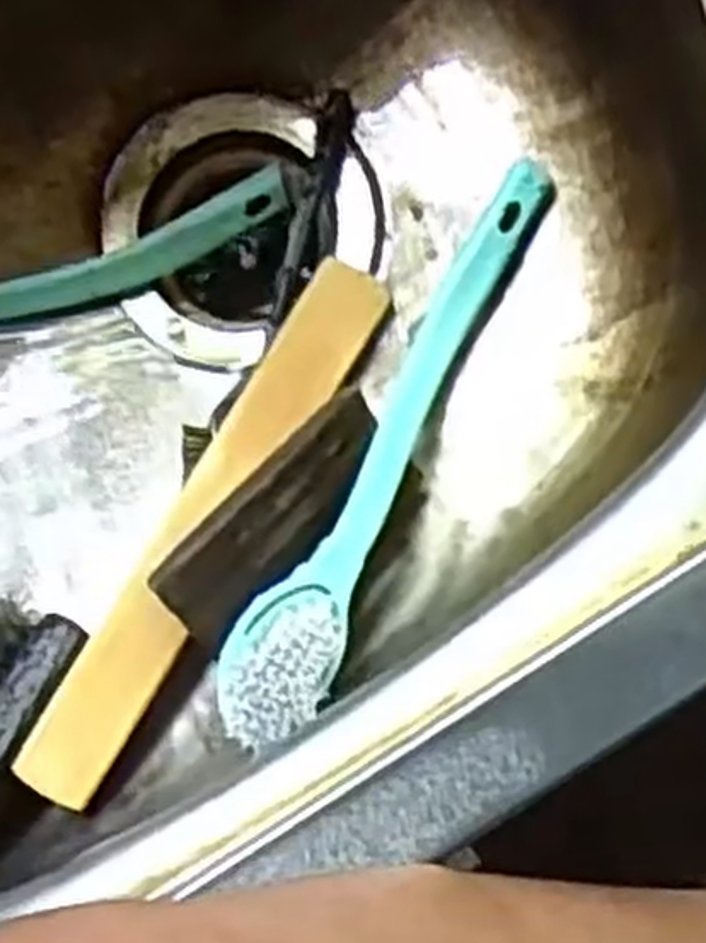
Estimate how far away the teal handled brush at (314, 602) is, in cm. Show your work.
Edges: (533, 161), (239, 748)
Real size across the line of sight ≈ 23.8 cm
Size in pixels = sqrt((533 - 239)^2 + (748 - 161)^2) = 657 px
Focal length ≈ 1290 px
Depth = focal length * real size / size in pixels = 1290 * 23.8 / 657 = 46.7 cm
